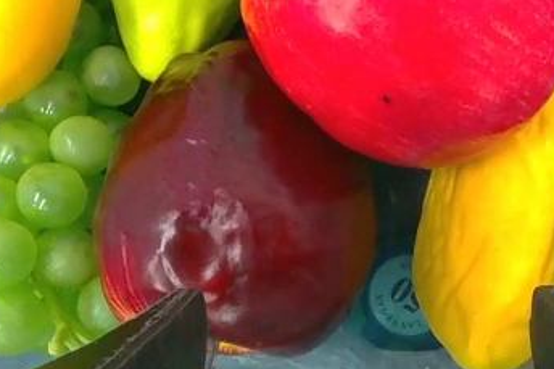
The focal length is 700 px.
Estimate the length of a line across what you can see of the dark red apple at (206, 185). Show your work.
Actual span ≈ 6.8 cm
Opposite edges: (112, 164), (374, 224)
Span in pixels = sqrt((374 - 112)^2 + (224 - 164)^2) = 269 px
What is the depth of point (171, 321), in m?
0.123
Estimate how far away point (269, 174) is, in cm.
16.4
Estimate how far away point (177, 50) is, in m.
0.203
